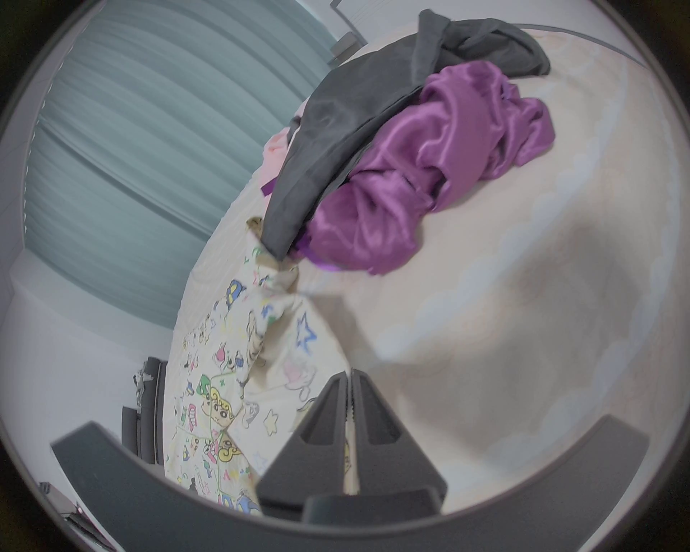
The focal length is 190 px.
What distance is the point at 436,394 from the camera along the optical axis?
7.4 centimetres

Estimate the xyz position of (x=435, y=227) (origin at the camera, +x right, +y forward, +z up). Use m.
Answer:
(0.058, 0.110, 0.031)

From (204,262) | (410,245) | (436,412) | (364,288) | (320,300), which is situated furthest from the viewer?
(204,262)

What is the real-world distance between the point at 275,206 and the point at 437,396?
181mm

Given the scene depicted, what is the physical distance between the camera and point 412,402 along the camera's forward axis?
7.9 centimetres

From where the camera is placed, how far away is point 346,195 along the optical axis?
0.390ft

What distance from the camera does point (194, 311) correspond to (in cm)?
50.5

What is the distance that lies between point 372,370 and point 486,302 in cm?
7.0

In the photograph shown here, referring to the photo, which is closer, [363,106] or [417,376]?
[417,376]

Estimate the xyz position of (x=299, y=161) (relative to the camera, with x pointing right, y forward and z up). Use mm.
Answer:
(-43, 160, 111)

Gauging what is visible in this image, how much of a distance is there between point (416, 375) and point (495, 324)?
0.148 feet

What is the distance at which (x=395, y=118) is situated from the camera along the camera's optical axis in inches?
3.55

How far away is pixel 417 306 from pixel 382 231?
0.154 ft

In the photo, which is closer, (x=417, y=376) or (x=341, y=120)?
(x=417, y=376)

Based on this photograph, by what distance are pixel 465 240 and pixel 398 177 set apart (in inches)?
2.18

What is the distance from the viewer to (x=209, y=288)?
451 millimetres

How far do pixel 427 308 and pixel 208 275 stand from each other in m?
0.651

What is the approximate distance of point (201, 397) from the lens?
0.727 ft

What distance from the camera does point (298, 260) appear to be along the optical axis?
189mm

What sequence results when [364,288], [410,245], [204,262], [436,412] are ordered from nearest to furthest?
[436,412]
[410,245]
[364,288]
[204,262]

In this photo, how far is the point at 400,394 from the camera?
0.275ft

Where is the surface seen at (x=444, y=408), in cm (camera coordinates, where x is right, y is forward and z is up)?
(4.6, 6.9, -6.1)

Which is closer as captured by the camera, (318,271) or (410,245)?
(410,245)
